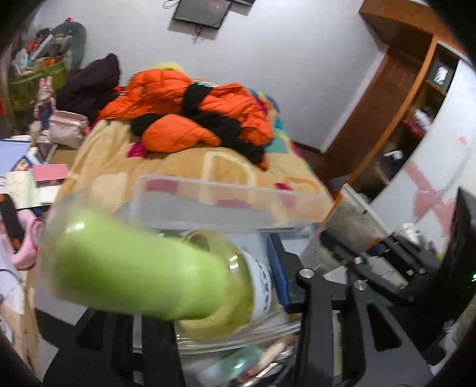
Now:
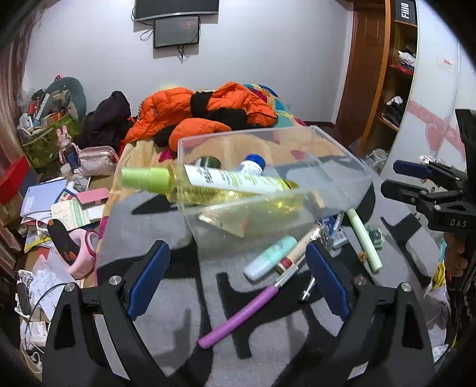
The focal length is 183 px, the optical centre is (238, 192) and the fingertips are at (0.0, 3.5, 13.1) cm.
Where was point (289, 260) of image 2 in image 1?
[249, 373]
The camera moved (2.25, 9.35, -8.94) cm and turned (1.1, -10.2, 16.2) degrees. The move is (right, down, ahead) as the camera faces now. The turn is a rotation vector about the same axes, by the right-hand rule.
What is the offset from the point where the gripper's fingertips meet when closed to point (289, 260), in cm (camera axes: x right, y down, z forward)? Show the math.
In image 1: (249, 373)
Lens distortion: too large to triangulate
Depth: about 19.2 cm
Right of the camera: about 5.8 cm
Down from the camera: about 7.7 cm
From the fingertips = (right, down, depth) - fingertips = (5.8, 7.7, 19.2) - (0.0, 3.5, 13.1) = (5.8, 4.2, 6.1) cm
Between the fingers? no
